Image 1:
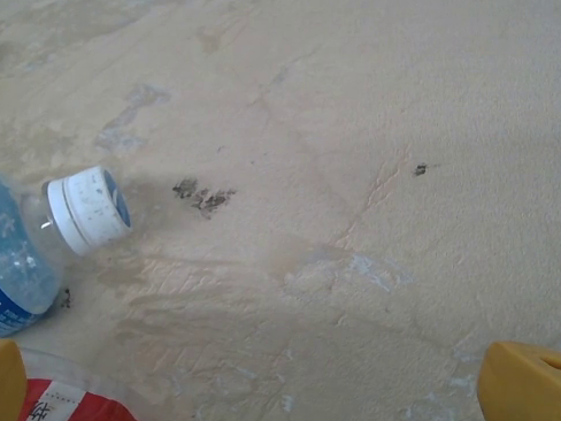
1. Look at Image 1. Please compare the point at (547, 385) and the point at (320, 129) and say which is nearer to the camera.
The point at (547, 385).
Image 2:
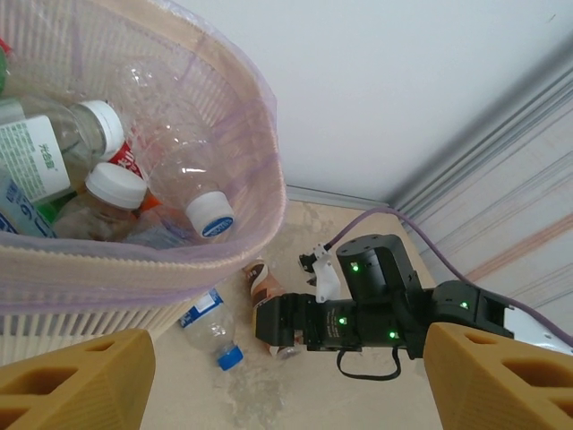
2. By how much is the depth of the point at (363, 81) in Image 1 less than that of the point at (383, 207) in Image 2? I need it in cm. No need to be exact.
75 centimeters.
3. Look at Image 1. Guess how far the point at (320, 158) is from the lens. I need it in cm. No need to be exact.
22 centimeters.
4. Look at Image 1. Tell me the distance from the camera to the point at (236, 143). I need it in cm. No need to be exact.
23 centimeters.
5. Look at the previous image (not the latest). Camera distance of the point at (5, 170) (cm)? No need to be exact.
24 centimeters.
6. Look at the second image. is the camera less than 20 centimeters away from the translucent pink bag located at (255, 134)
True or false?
False.
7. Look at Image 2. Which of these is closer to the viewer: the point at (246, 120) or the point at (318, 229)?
The point at (246, 120).
